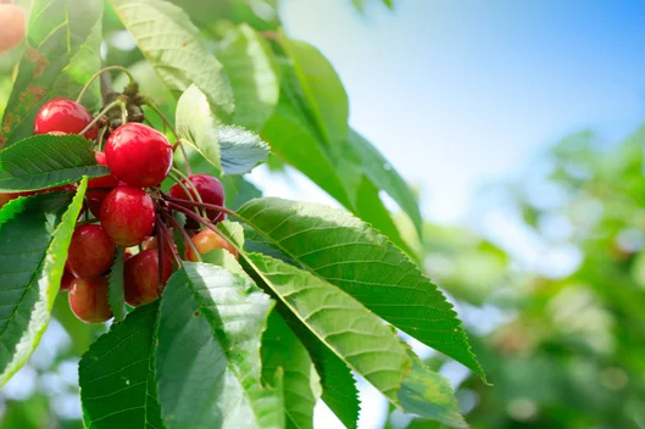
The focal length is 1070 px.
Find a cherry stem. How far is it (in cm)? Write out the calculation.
Pixel: (171, 129)
Opposite edges: (149, 98), (192, 174)
Apparent span = √((192 - 149)² + (174 - 98)²) = 87 px
Real span ≈ 3.2 cm
Distance from the camera = focal length · real span / apparent span = 1070 · 3.2 / 87 = 39.4 cm
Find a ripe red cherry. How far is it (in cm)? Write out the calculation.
Pixel: (139, 155)
Opposite edges: (109, 137), (167, 172)
Apparent span = √((167 - 109)² + (172 - 137)²) = 68 px
Real span ≈ 2.1 cm
Distance from the camera = focal length · real span / apparent span = 1070 · 2.1 / 68 = 33.0 cm
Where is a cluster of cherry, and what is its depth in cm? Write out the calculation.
Pixel: (129, 213)
Opposite edges: (73, 101), (159, 294)
Apparent span = √((159 - 73)² + (294 - 101)²) = 211 px
Real span ≈ 6.8 cm
Distance from the camera = focal length · real span / apparent span = 1070 · 6.8 / 211 = 34.5 cm
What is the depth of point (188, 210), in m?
0.358
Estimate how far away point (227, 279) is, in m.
0.318
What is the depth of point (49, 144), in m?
0.330
